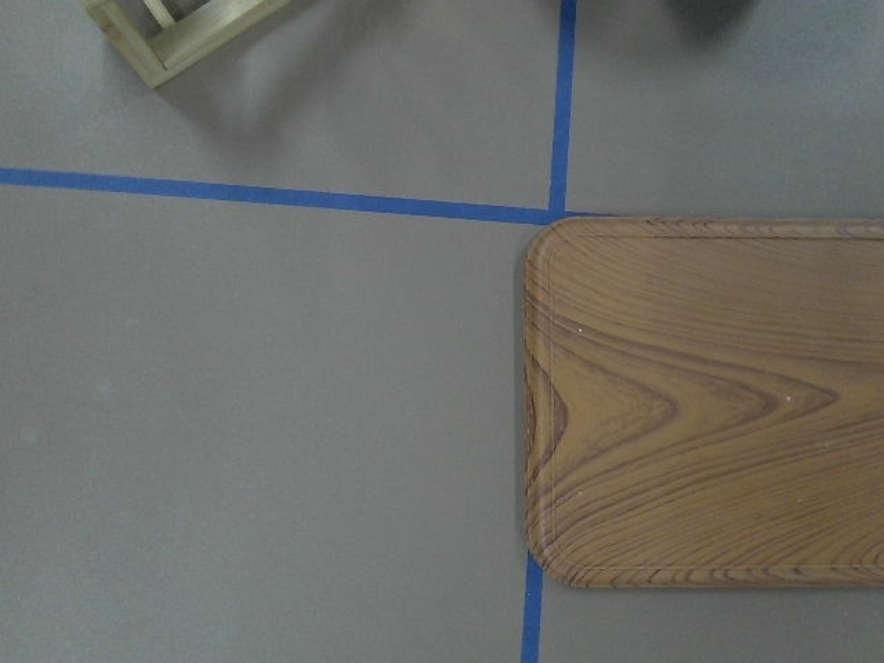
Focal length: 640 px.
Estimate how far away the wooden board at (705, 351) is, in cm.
37.3
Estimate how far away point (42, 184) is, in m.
0.392
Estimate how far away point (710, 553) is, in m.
0.366
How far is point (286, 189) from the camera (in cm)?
39.4
